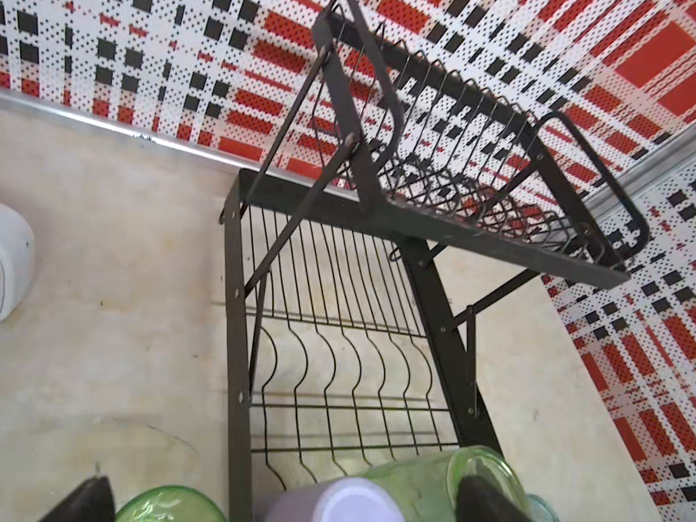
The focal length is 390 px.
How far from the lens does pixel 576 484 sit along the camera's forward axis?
0.58 metres

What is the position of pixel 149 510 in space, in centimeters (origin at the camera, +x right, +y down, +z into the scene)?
(-12.1, 14.2, 21.5)

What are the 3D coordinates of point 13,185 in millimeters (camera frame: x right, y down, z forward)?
(-335, -72, 345)

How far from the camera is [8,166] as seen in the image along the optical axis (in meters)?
0.35

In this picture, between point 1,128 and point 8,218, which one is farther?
point 1,128

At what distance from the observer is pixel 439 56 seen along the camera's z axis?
0.55 metres

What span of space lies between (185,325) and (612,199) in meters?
0.81

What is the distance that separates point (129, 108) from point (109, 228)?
198 millimetres

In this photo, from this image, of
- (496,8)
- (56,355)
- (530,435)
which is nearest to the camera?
(56,355)

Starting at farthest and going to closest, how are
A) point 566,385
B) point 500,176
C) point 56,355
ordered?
point 500,176 > point 566,385 > point 56,355

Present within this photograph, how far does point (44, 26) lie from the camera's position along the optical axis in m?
0.39

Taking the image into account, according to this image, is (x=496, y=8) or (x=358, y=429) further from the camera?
(x=496, y=8)

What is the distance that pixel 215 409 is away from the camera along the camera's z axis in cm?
34.8

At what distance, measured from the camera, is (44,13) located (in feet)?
1.25

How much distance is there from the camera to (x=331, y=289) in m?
0.52

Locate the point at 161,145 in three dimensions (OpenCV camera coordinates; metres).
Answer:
(-0.255, -0.148, 0.504)

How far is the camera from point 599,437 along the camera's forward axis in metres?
0.67

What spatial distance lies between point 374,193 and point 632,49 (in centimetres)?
57.1

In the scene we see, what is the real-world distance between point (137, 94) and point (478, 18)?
43.8cm

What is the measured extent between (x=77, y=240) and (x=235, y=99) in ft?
0.91

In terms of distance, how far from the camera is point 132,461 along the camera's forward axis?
28.7 centimetres

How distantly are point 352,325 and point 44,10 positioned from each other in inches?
18.83

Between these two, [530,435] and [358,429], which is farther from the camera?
[530,435]
